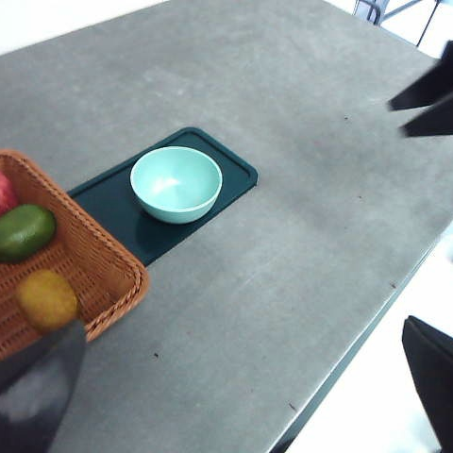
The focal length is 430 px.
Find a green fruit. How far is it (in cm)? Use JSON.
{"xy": [25, 228], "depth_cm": 49.0}
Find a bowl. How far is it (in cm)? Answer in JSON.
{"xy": [175, 179], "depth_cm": 63.1}
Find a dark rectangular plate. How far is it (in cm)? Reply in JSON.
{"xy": [108, 197], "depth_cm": 61.1}
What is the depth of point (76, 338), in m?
0.117
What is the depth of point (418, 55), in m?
0.995
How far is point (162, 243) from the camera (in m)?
0.573
